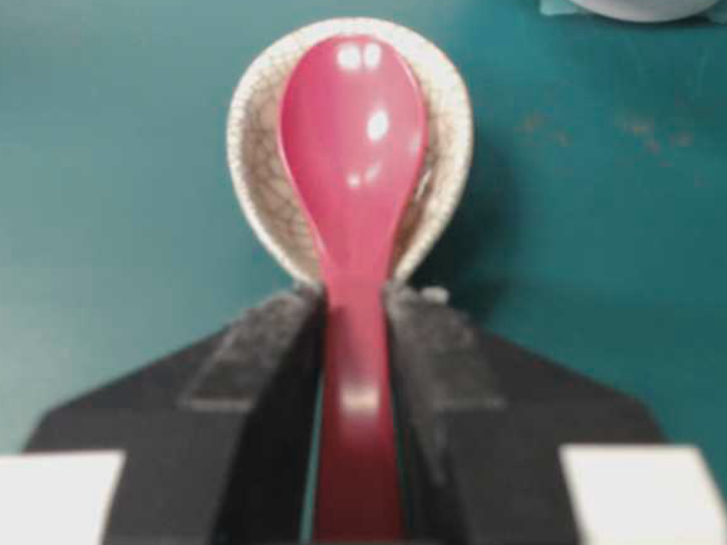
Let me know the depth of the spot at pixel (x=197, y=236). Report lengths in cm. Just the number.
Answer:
22.5
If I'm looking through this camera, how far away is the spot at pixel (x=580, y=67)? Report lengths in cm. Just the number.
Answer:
25.5
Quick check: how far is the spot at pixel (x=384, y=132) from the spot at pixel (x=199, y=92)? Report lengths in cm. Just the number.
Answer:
8.3
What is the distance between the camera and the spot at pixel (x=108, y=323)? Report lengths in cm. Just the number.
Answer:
21.1
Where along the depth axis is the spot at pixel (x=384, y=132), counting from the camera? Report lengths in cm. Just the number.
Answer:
19.7
